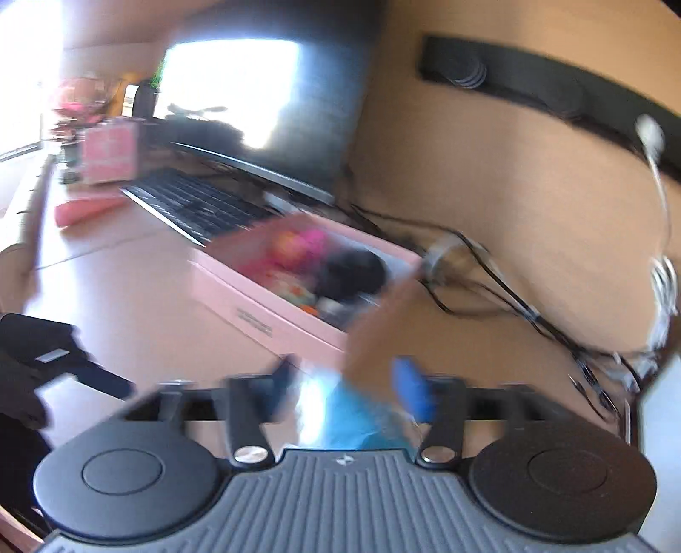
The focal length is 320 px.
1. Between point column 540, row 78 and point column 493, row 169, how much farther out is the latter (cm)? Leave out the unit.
10.9
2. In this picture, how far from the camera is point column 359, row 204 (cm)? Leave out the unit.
56.4
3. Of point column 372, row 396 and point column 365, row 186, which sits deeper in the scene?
point column 365, row 186
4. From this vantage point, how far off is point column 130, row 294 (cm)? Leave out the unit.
32.9
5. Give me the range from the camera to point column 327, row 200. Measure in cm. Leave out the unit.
43.2
